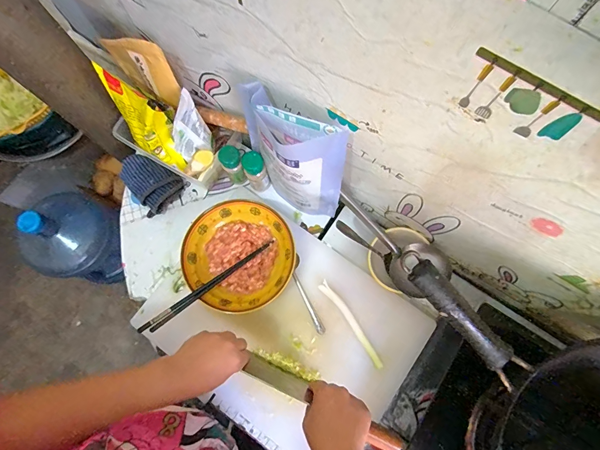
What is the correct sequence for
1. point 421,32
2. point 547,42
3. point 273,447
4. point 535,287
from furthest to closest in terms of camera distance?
point 273,447 > point 535,287 > point 421,32 > point 547,42

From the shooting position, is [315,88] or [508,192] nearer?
[508,192]

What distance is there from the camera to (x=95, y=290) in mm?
1247

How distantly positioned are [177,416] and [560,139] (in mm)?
536

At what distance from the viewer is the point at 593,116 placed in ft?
0.751

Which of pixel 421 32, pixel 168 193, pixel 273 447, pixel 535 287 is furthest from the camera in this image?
pixel 168 193

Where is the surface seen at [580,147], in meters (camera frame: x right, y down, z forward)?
(0.214, -0.059, 0.257)

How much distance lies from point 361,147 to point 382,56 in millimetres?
159

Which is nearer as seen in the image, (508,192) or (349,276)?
(508,192)

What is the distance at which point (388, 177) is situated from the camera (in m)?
0.471

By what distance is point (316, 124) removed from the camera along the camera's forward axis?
40.6 cm

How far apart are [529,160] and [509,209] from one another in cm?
9.0

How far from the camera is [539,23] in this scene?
7.92 inches

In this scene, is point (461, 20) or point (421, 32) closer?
point (461, 20)

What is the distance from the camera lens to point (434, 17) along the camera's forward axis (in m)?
0.241

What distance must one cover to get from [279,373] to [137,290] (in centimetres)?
30.9

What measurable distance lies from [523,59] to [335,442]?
1.378 ft

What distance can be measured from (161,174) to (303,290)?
0.351 meters

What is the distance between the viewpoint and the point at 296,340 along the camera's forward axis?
58.0 centimetres

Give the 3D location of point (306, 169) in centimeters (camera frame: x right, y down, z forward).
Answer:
(0.9, -7.6, 46.4)

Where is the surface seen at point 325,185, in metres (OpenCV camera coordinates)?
(0.039, -0.060, 0.518)

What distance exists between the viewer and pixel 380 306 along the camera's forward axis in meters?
0.602

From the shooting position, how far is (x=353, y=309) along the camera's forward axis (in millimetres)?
605
